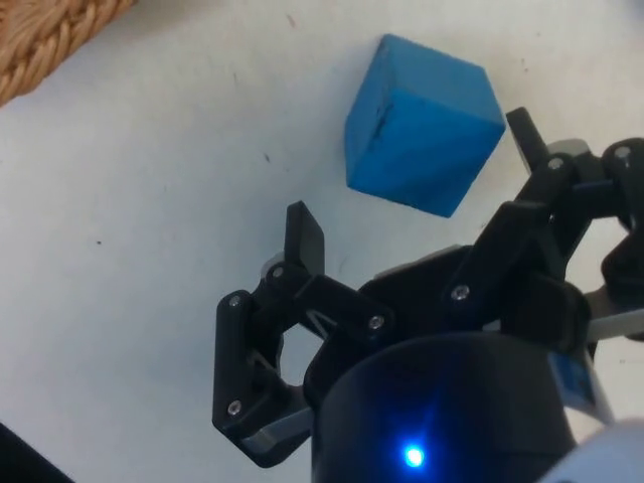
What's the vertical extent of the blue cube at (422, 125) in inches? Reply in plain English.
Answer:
Its top is 2 in up.
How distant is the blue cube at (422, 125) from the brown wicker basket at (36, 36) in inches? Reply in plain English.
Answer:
approx 5 in
